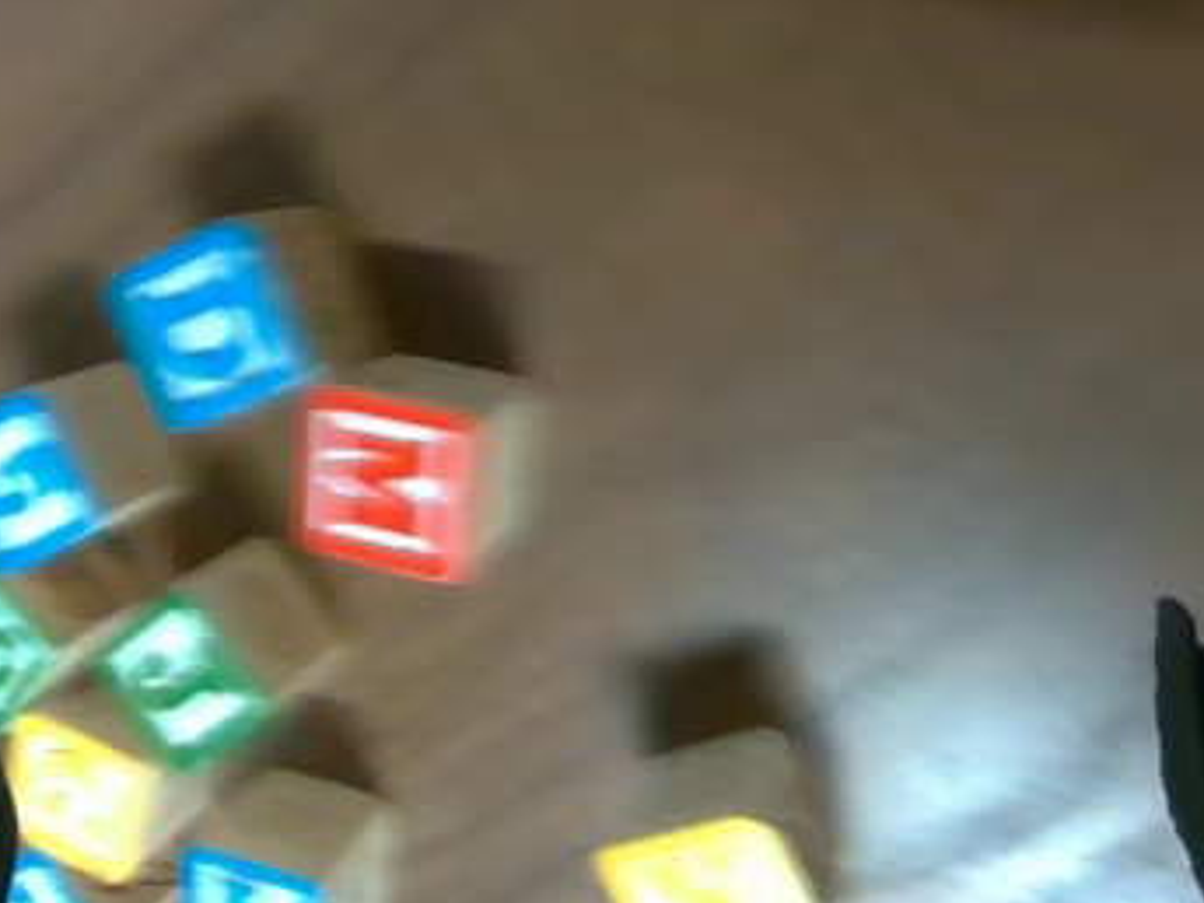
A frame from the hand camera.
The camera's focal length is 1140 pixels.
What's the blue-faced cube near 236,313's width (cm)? 3.1 cm
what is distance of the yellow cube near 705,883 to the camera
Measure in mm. 186 mm
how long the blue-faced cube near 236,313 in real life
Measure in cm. 4.4 cm
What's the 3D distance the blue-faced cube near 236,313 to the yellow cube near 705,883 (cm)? 12.4 cm
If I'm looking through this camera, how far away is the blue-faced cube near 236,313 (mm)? 195 mm
